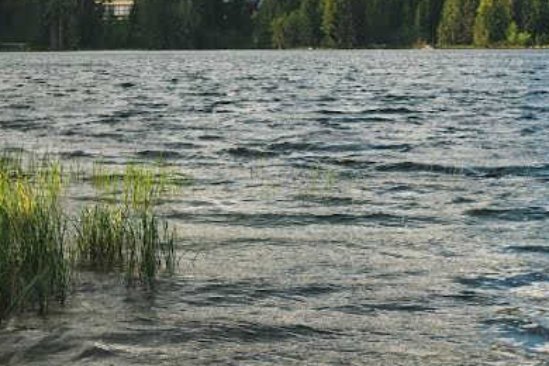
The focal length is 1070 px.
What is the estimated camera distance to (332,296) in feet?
45.6

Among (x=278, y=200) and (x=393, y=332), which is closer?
(x=393, y=332)

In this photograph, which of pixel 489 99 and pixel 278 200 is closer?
pixel 278 200

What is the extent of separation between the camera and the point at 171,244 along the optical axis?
596 inches

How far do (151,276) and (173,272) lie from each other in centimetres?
46

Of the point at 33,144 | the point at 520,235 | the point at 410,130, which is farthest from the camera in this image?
the point at 410,130

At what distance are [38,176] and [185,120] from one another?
19.0 metres

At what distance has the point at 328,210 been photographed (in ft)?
68.4

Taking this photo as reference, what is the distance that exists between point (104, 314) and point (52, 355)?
190cm

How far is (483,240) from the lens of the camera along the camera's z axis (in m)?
18.5

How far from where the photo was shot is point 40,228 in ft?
43.8

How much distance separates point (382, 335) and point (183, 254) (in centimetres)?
467

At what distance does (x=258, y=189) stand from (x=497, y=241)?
6.39m

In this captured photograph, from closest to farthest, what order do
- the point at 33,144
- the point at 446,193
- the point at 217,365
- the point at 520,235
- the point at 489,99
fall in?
1. the point at 217,365
2. the point at 520,235
3. the point at 446,193
4. the point at 33,144
5. the point at 489,99

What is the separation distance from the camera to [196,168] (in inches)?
1037

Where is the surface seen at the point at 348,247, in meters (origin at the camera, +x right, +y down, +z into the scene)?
(1.15, 1.00, 17.29)

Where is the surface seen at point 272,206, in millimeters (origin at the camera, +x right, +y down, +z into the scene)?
(-54, 448, 21088)

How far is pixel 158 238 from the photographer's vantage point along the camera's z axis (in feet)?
53.4

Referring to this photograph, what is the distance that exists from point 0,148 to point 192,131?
903cm

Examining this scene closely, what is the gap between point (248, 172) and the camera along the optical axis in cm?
2608

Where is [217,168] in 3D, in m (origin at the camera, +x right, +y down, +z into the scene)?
(-1.42, -0.36, 26.62)

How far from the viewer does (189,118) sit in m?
41.3
